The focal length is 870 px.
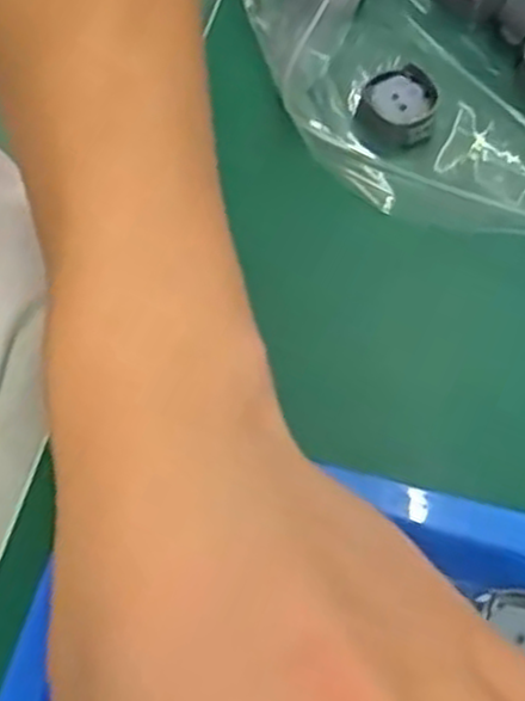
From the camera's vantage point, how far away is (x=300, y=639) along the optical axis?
0.174 metres

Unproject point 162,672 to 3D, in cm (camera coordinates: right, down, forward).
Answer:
(-1.7, 5.5, 17.1)

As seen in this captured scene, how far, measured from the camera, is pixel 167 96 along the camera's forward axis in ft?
0.802

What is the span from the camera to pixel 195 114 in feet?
0.811

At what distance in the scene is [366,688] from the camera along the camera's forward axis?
0.170 meters

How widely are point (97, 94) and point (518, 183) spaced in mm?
145

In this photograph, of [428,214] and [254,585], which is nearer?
[254,585]

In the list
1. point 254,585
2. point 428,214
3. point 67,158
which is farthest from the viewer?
point 428,214

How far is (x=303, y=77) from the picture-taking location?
0.306 m

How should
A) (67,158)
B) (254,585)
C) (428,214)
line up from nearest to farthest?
(254,585), (67,158), (428,214)

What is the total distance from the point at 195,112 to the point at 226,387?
0.290 ft

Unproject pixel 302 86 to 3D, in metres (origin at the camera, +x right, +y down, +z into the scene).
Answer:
(0.014, -0.095, 0.305)

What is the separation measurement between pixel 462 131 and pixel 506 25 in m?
0.045

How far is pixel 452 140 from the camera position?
0.969ft

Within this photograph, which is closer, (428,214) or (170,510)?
(170,510)

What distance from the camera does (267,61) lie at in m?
0.305

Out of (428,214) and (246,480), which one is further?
(428,214)

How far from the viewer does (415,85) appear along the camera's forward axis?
0.973 feet

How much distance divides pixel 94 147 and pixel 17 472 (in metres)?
0.186

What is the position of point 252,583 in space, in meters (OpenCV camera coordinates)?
(-0.001, 0.043, 0.179)

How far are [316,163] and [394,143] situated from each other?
0.096 feet

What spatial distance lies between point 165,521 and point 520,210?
16.6 centimetres

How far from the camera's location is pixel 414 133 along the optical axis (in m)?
0.291
